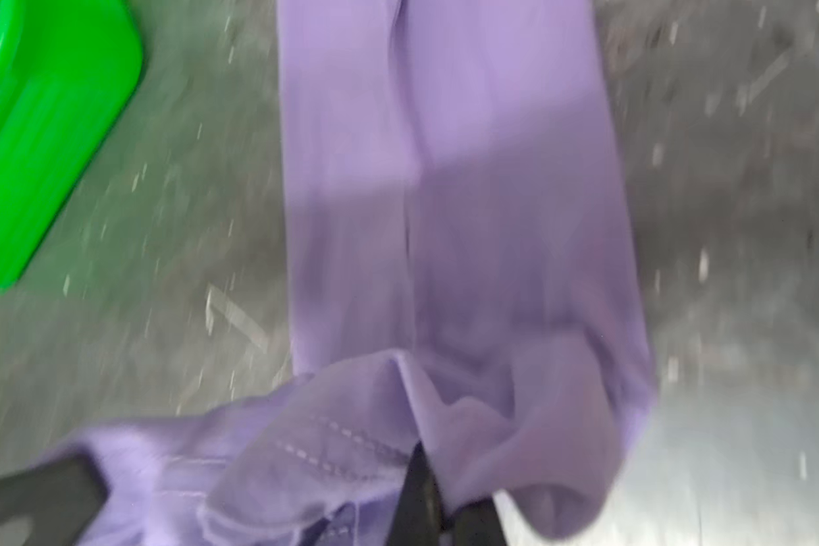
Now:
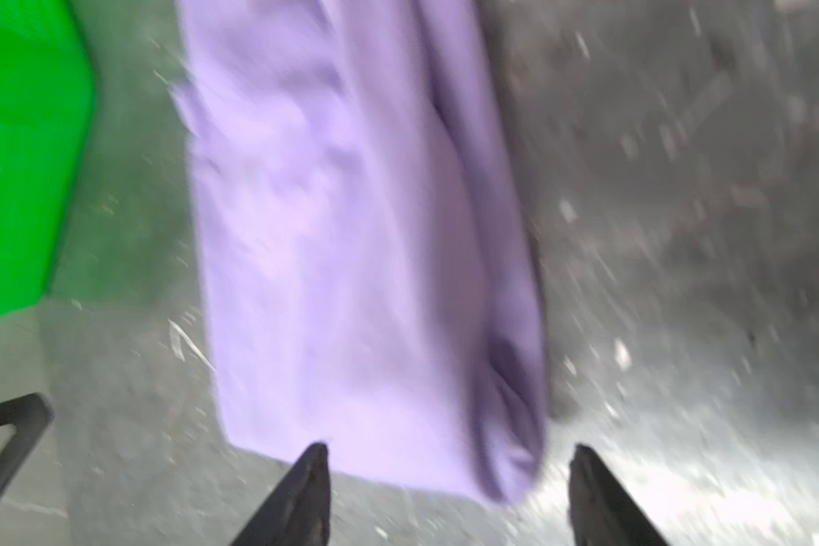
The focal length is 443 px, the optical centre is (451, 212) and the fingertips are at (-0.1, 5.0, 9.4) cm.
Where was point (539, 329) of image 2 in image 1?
[634, 257]
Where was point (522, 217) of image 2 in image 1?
[621, 161]
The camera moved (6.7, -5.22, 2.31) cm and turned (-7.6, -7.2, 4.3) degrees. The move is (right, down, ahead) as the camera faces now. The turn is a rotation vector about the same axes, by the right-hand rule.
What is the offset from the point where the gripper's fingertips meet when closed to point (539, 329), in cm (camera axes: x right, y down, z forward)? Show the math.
Match in image 1: (634, 257)
Lens distortion: small
Corrected for the turn = (634, 257) rotated by (7.6, 7.2, -4.3) degrees = (703, 182)
Parallax in x = 703 − 539 = 164 px
Pixels from centre = 703 − 451 = 252 px
Depth = (focal length × move right − pixels from centre × move ahead) ÷ parallax = (443 × 6.7 − 252 × 2.31) ÷ 164 = (2968.1 − 582.12) ÷ 164 = 2385.98 ÷ 164 = 14.5 cm
Right of the camera ≈ 2.9 cm
Down from the camera ≈ 3.6 cm
From the fingertips = (right, down, depth) − fingertips = (2.9, 3.6, 14.5) − (-0.1, 5.0, 9.4) = (3.0, -1.4, 5.1) cm
Between the fingers? no
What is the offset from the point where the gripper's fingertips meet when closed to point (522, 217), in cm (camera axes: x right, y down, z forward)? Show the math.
Match in image 1: (621, 161)
Lens distortion: small
Corrected for the turn = (621, 161) rotated by (7.6, 7.2, -4.3) degrees = (687, 79)
Parallax in x = 687 − 522 = 165 px
Pixels from centre = 687 − 451 = 236 px
Depth = (focal length × move right − pixels from centre × move ahead) ÷ parallax = (443 × 6.7 − 236 × 2.31) ÷ 165 = (2968.1 − 545.16) ÷ 165 = 2422.94 ÷ 165 = 14.7 cm
Right of the camera = (x − centre x) × depth ÷ focal length = (522 − 451) × 14.7 ÷ 443 = 2.4 cm
Down from the camera = (y − centre y) × depth ÷ focal length = (217 − 212) × 14.7 ÷ 443 = 0.2 cm
From the fingertips = (right, down, depth) − fingertips = (2.4, 0.2, 14.7) − (-0.1, 5.0, 9.4) = (2.5, -4.8, 5.3) cm
Between the fingers? no
